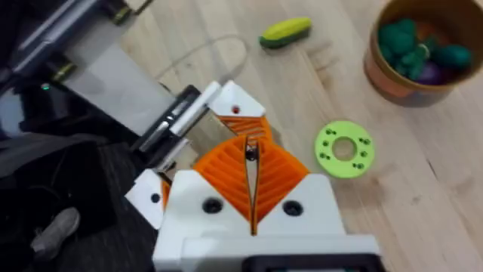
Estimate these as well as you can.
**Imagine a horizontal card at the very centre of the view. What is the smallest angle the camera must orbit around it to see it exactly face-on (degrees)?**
11°

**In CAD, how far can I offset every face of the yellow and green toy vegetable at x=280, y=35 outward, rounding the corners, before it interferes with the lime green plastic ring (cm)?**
15cm

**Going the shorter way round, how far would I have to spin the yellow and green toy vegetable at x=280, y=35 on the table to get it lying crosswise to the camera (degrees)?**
23°

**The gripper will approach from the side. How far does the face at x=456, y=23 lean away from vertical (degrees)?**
14°

